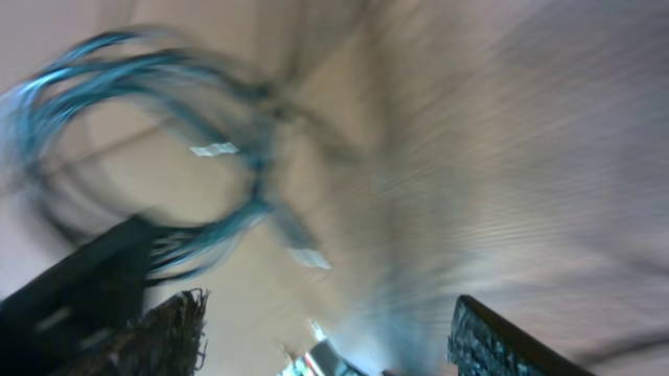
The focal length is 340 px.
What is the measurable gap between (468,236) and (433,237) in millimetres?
33

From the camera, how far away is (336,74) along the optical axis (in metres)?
0.21

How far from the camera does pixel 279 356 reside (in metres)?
0.92

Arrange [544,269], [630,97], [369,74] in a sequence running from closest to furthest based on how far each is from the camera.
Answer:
[630,97] < [544,269] < [369,74]

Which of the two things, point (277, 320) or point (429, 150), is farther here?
point (277, 320)

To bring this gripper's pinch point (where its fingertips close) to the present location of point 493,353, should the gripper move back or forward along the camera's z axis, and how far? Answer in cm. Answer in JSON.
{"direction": "back", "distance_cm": 2.2}

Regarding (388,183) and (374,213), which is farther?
(374,213)

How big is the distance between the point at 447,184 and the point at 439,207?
21 millimetres

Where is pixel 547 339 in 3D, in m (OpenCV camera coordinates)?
(0.122, 0.087, 0.190)

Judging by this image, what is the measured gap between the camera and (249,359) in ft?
2.93

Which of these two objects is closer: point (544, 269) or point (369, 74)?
point (544, 269)

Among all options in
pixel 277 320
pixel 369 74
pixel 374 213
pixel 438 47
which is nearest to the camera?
pixel 438 47

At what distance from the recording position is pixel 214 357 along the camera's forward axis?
34.16 inches

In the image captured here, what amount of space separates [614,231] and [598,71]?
0.06 m

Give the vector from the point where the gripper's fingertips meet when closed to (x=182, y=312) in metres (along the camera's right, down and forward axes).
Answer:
(-0.035, -0.005, -0.015)

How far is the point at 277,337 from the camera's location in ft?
3.06

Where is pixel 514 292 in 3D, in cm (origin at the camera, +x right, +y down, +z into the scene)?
(10.3, 6.0, 19.0)

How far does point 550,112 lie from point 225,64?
327 millimetres

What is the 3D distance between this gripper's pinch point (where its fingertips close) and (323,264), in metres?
0.41

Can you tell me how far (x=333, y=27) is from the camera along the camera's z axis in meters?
0.19

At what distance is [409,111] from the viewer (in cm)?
17.9

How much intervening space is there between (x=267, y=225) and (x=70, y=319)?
0.53 meters

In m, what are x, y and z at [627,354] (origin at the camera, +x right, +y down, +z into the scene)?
(0.134, 0.076, 0.152)

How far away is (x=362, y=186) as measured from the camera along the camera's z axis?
266mm

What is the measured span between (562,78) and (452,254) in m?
0.13

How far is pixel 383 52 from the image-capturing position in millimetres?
171

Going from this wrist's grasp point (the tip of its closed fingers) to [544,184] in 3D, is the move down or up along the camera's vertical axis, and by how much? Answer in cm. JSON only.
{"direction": "up", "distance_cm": 3.6}
